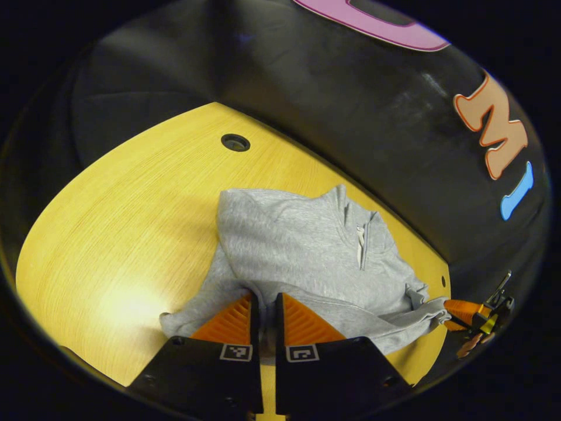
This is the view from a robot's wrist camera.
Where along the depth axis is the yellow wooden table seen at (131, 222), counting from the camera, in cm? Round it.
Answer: about 16 cm
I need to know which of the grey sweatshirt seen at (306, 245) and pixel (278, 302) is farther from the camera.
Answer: the grey sweatshirt seen at (306, 245)
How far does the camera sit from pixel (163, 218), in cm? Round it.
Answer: about 18 cm
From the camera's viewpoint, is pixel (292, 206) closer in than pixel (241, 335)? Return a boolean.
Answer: false
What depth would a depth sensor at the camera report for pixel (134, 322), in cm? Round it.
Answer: about 10 cm
